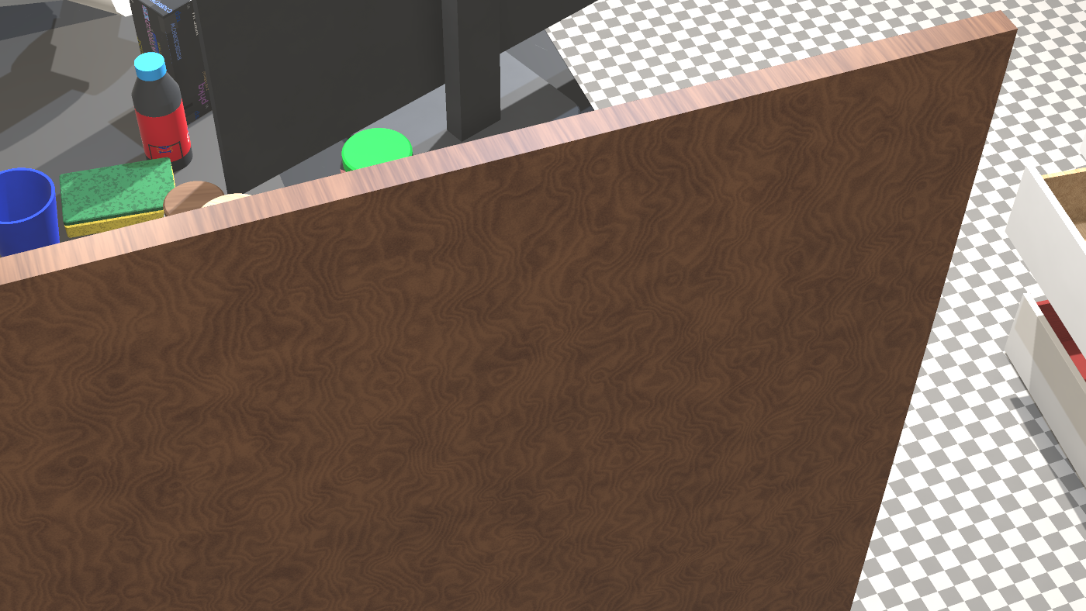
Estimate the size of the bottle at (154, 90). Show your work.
Real span ~ 11.4 cm
Edge pixels: (147, 53), (168, 156)
Span in pixels = sqrt((168 - 147)**2 + (156 - 53)**2) = 105 px
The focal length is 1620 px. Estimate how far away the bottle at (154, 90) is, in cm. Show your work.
Distance = focal length * real span / span in pixels = 1620 * 11.4 / 105 = 175.9 cm
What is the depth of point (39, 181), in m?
1.599
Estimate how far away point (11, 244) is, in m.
1.573
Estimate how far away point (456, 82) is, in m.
1.685
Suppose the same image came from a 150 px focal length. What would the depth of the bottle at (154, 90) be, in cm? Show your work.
Distance = focal length * real span / span in pixels = 150 * 11.4 / 105 = 16.3 cm
